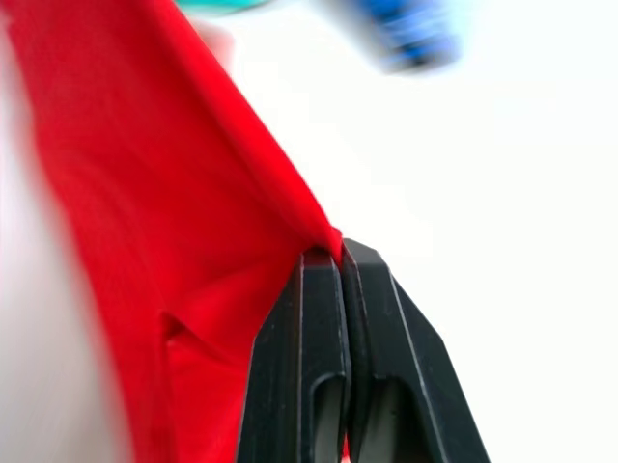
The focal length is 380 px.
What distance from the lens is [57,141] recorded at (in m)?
0.215

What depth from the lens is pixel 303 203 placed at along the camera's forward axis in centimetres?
8.4

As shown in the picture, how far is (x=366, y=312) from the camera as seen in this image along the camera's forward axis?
6.4 cm

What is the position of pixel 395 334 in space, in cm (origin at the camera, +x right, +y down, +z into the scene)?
(1.4, 1.7, 6.2)

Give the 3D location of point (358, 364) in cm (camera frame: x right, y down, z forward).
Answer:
(0.8, 2.1, 5.9)

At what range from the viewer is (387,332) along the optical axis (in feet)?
0.202

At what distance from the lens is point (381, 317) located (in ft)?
0.208

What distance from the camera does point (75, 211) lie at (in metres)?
0.208

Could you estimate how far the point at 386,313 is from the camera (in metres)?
0.064

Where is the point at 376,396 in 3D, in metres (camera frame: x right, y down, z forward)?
(0.010, 0.026, 0.058)

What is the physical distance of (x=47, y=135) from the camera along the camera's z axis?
220mm

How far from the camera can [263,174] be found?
0.087 metres
